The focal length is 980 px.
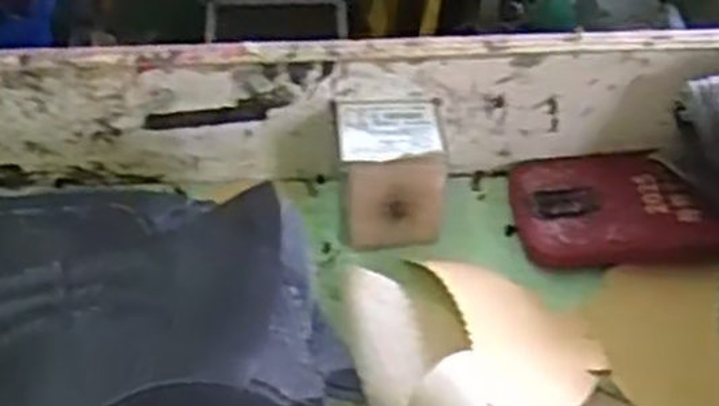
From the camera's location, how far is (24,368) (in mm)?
373

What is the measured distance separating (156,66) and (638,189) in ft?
0.859

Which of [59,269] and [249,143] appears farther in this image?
[249,143]

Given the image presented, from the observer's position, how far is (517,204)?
53.5 centimetres

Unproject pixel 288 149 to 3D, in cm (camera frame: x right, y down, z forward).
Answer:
(-3.8, -2.9, 53.7)

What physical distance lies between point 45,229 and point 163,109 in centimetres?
11.8

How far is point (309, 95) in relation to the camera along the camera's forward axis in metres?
0.514

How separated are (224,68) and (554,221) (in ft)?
0.617

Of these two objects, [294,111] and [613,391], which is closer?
[613,391]

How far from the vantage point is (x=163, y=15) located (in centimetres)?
221.8

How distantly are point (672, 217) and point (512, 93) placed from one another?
107 millimetres

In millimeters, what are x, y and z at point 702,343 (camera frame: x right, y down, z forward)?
(169, 69, 475)

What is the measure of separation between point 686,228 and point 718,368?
0.269 feet

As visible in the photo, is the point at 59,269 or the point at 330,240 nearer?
the point at 59,269

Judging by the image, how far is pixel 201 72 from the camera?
0.505 metres

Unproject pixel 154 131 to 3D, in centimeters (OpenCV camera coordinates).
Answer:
(-11.0, -3.8, 53.1)

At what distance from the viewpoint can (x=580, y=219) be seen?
516 millimetres

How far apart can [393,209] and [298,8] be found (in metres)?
1.417

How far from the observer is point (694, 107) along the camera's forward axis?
492mm

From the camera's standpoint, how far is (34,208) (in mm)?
439

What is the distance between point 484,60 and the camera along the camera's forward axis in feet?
1.674
